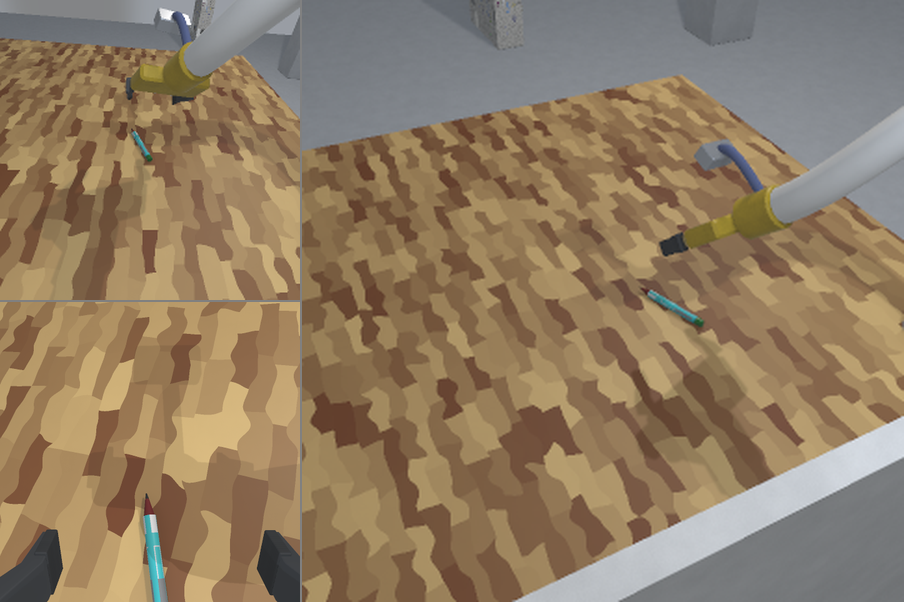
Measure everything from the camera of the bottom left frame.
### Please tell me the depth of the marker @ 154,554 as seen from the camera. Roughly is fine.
23 cm.

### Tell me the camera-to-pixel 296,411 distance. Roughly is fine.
28 cm.

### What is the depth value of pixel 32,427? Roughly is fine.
33 cm.

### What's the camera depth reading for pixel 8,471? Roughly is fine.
31 cm.

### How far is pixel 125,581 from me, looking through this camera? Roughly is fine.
24 cm.

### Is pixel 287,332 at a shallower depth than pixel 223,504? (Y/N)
N.

